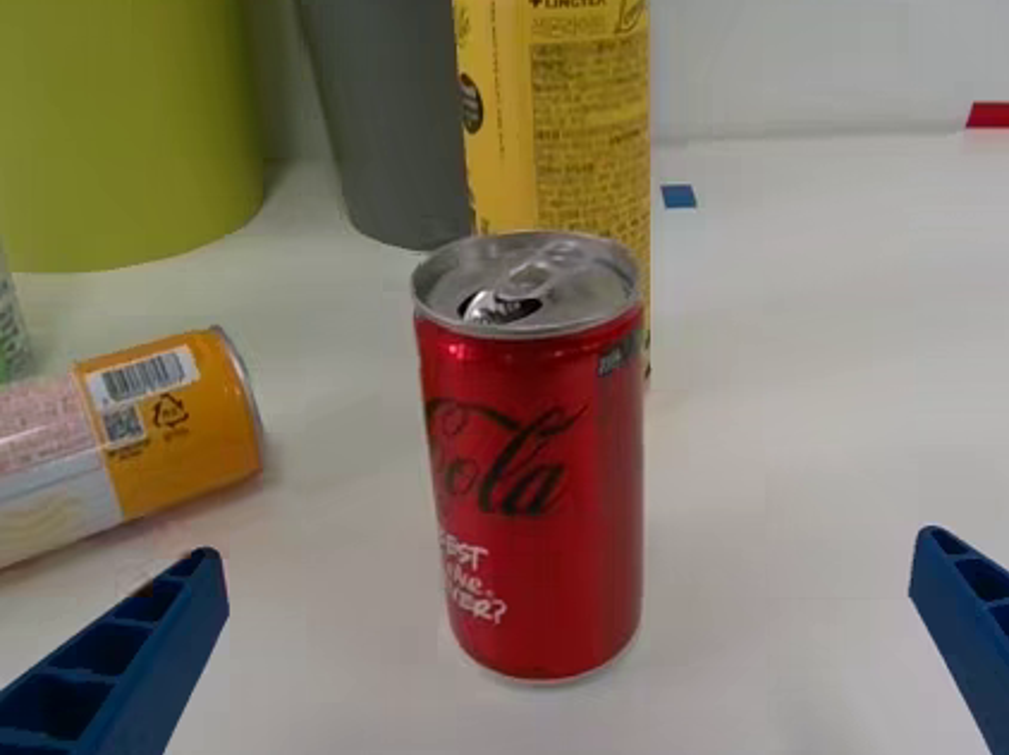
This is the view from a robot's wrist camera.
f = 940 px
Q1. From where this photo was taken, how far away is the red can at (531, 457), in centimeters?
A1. Approximately 20.1 cm.

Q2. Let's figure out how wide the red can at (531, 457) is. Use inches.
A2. Approximately 1.9 in.

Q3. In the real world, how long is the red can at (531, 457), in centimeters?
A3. Approximately 11.0 cm.

